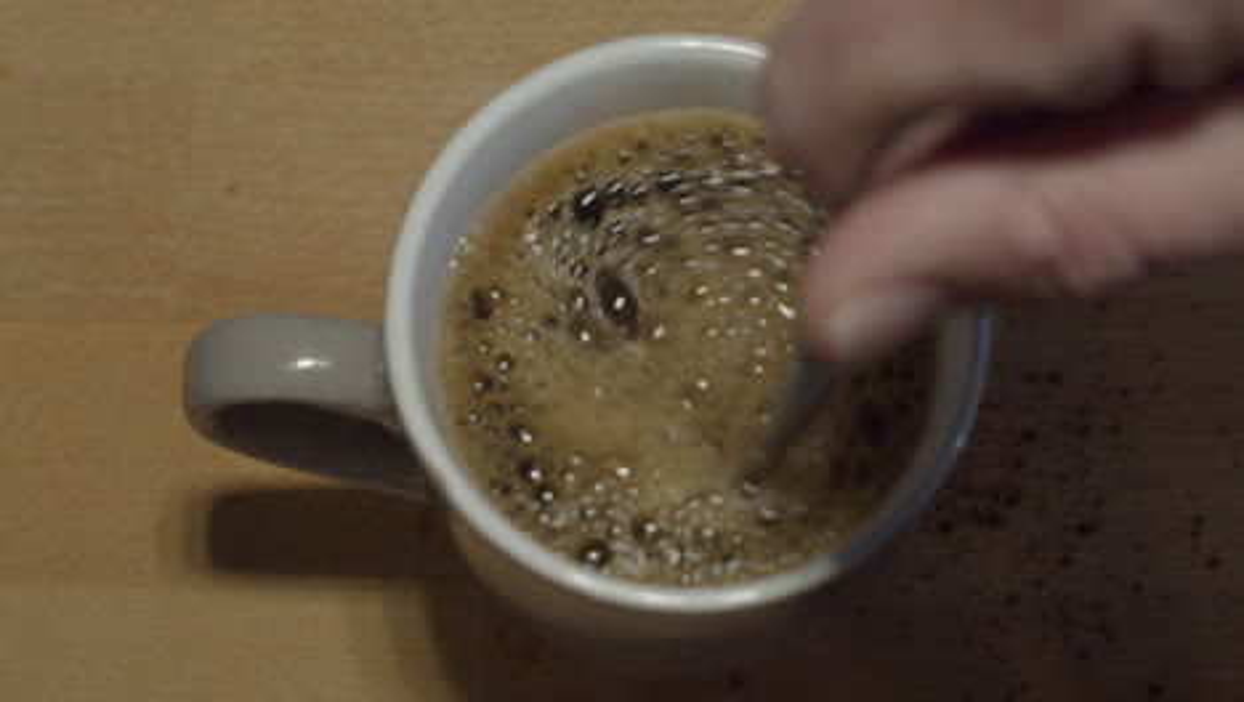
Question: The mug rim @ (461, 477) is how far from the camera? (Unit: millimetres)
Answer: ~307 millimetres

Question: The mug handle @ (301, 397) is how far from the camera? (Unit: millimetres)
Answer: ~320 millimetres

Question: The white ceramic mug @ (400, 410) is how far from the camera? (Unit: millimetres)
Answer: ~309 millimetres

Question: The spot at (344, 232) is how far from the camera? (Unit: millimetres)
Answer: ~396 millimetres

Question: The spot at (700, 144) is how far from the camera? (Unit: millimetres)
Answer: ~344 millimetres

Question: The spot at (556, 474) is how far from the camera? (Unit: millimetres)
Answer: ~328 millimetres

